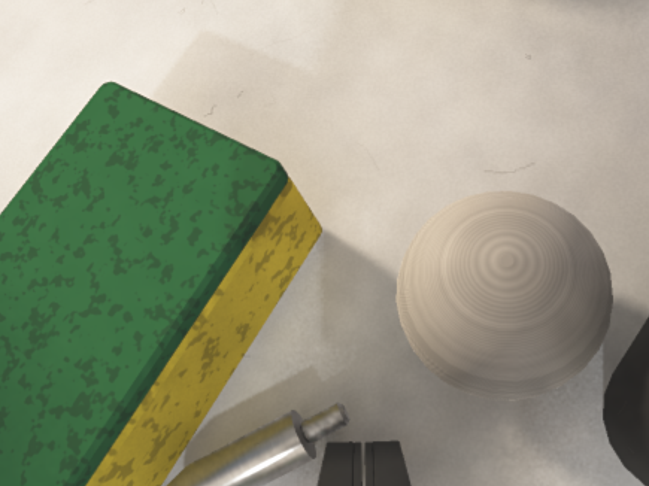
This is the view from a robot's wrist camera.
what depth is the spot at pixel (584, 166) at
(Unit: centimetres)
Around 13.7 cm.
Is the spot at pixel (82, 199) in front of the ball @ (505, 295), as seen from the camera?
No
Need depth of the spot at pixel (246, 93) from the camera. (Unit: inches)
Maybe 6.8 in.
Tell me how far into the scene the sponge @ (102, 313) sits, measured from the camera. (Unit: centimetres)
It's about 11.3 cm away.
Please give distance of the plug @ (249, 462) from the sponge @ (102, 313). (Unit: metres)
approx 0.045 m
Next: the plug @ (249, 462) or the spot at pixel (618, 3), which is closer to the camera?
Closer: the plug @ (249, 462)
